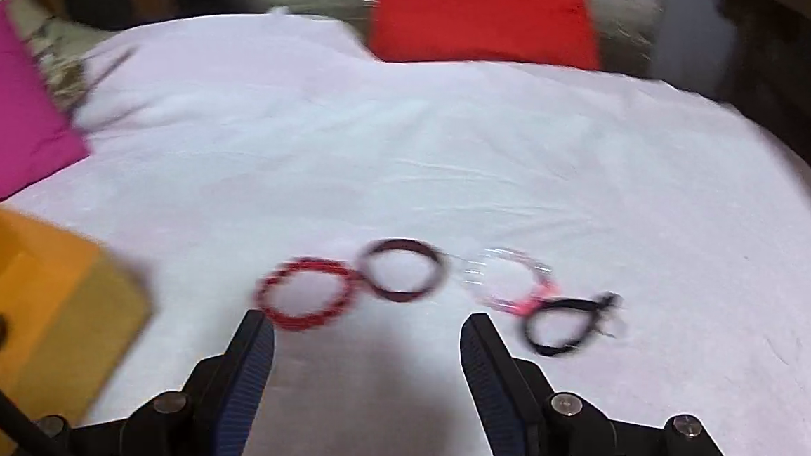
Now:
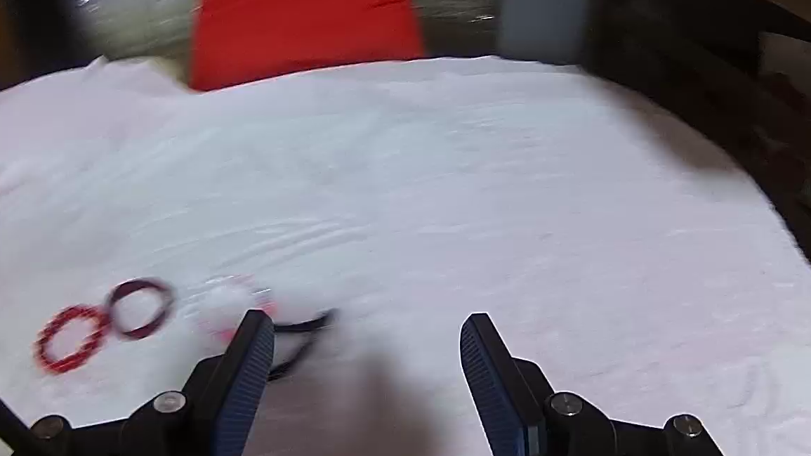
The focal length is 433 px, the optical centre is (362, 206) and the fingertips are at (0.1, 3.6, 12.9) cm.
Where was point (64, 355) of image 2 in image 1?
[300, 310]
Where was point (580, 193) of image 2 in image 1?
[763, 226]
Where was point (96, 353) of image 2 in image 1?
[347, 312]
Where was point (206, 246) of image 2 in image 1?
[462, 216]
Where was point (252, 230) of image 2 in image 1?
[507, 208]
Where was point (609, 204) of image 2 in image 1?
[783, 240]
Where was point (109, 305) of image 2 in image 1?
[360, 261]
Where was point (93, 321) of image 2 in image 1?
[338, 277]
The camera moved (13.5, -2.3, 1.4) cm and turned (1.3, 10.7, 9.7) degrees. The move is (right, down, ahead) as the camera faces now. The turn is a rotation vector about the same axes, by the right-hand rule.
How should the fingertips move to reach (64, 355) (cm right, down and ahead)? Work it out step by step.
In image 1: (300, 310)
Lens distortion: too large to triangulate
Depth: about 23.7 cm
Right of the camera: about -20.9 cm
Down from the camera: about 10.4 cm
From the fingertips = (right, down, depth) - fingertips = (-20.9, 10.4, 23.7) - (0.1, 3.6, 12.9) = (-21.0, 6.8, 10.8) cm
Between the fingers? no
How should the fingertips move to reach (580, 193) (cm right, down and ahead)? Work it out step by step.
In image 1: (763, 226)
Lens distortion: too large to triangulate
Depth: about 32.1 cm
Right of the camera: about 17.7 cm
Down from the camera: about -1.1 cm
From the fingertips = (right, down, depth) - fingertips = (17.7, -1.1, 32.1) - (0.1, 3.6, 12.9) = (17.6, -4.7, 19.2) cm
Between the fingers? no
